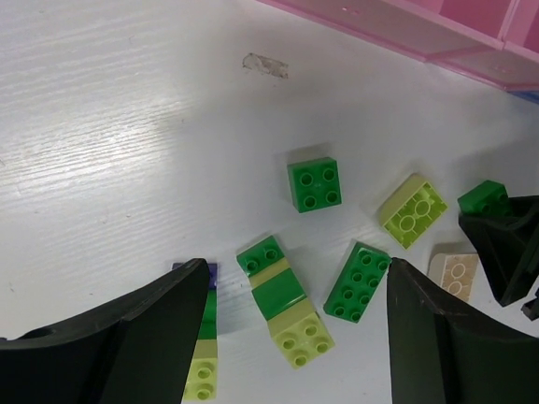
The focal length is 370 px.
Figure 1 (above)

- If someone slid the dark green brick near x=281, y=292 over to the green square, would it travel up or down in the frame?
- up
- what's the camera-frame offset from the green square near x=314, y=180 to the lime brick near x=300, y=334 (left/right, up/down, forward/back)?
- 0.4 in to the left, 3.9 in down, 0.8 in back
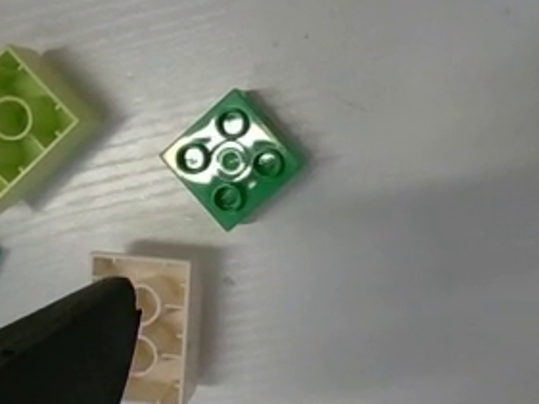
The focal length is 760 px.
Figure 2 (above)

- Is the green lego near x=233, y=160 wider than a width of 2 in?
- no
